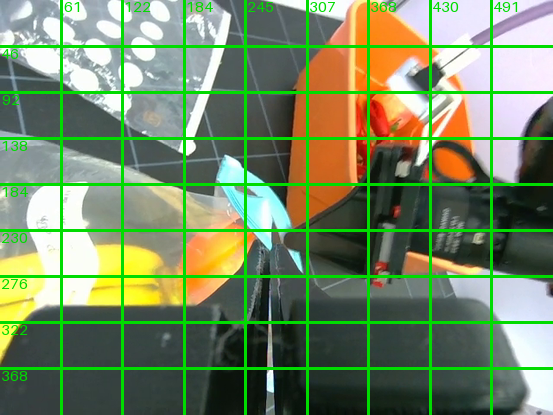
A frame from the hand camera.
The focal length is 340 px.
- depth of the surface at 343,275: 0.538 m
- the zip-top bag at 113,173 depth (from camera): 0.367 m
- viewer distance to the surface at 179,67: 0.462 m
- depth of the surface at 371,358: 0.031 m
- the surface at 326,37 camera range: 0.690 m
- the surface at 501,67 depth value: 0.624 m
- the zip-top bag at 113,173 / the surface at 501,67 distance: 0.687 m
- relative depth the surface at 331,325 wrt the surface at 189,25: -0.455 m
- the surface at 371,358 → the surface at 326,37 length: 0.759 m
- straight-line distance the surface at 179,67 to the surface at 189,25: 0.078 m
